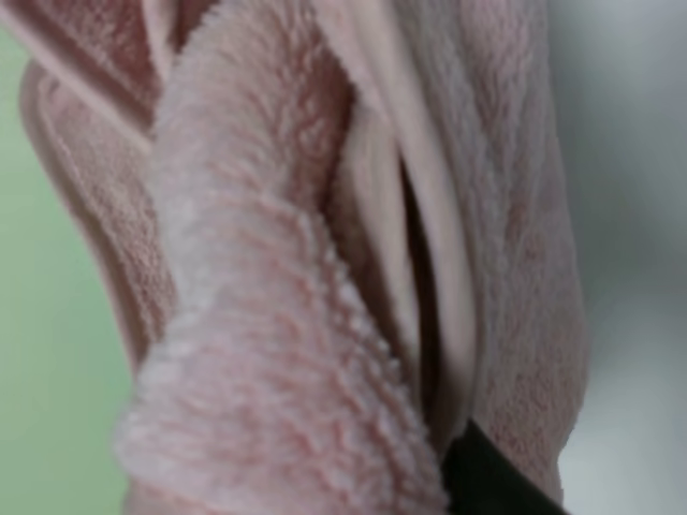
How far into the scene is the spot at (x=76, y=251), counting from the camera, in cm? About 25.9 cm.
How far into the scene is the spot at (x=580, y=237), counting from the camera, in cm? About 26.9 cm.
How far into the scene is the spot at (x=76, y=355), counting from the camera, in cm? About 27.2 cm.
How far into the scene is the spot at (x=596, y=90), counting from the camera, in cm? About 25.6 cm.
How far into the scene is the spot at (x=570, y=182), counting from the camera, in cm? About 26.3 cm.
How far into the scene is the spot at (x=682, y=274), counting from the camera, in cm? About 27.7 cm.
